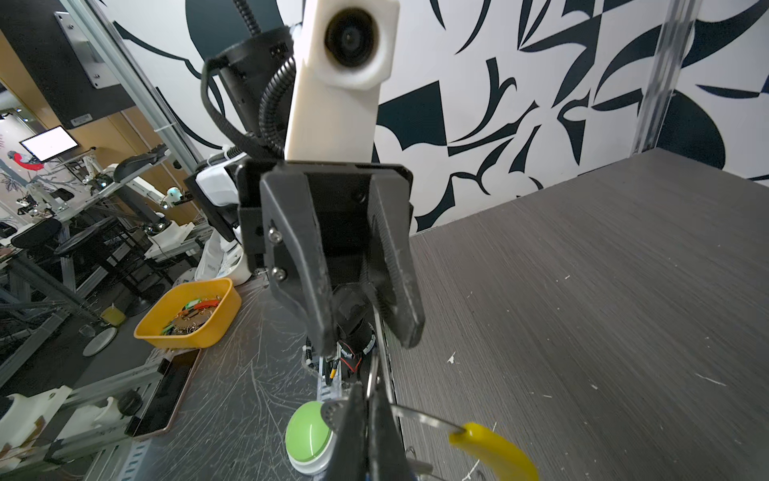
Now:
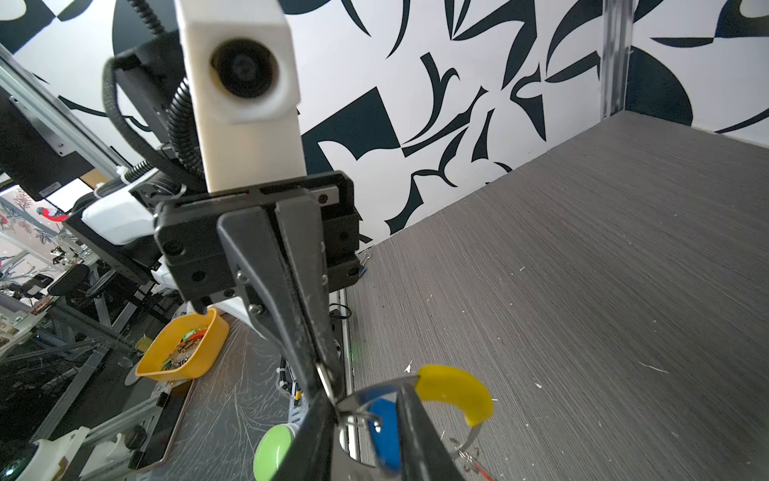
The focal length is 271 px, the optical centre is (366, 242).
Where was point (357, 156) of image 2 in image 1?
[404, 147]
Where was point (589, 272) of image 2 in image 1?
[637, 288]
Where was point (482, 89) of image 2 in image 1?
[534, 104]
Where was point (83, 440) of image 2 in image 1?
[64, 401]
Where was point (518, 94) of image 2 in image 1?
[565, 115]
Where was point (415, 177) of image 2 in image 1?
[453, 178]
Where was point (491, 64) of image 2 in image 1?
[547, 81]
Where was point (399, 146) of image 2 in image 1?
[446, 144]
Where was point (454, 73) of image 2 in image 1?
[513, 83]
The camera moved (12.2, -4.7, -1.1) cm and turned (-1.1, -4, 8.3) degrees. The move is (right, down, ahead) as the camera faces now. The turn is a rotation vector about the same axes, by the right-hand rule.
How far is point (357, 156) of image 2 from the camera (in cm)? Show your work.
Same point in image 1: (404, 147)
Lens distortion: small
With the camera's turn undone = (404, 147) rotated by (1.1, 4, -8.3) degrees = (409, 134)
Disparity in x = 409 - 357 = 52 px
Pixels from centre = 409 - 366 = 43 px
Depth = (focal length · move right - pixels from centre · move ahead) / disparity = (271 · 12.2 - 43 · (-1.1)) / 52 = (3306.2 - (-47.3)) / 52 = 3353.5 / 52 = 64.5 cm
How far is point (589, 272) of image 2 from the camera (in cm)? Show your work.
Same point in image 1: (637, 288)
Lens distortion: small
With the camera's turn undone = (637, 288) rotated by (1.1, 4, -8.3) degrees = (681, 242)
Disparity in x = 681 - 589 = 92 px
Pixels from centre = 681 - 366 = 315 px
Depth = (focal length · move right - pixels from centre · move ahead) / disparity = (271 · 12.2 - 315 · (-1.1)) / 92 = (3306.2 - (-346.5)) / 92 = 3652.7 / 92 = 39.7 cm
